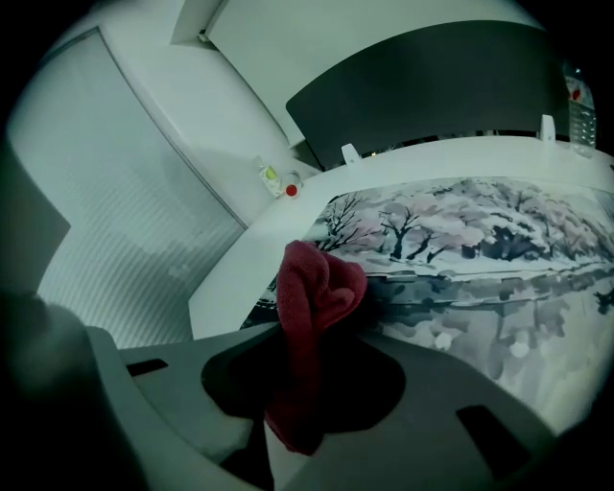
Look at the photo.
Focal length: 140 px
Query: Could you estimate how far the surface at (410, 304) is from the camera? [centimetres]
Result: about 8.9cm
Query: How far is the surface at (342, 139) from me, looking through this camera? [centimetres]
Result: about 34.2cm
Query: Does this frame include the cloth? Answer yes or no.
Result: yes
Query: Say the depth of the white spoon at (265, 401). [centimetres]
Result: no white spoon visible
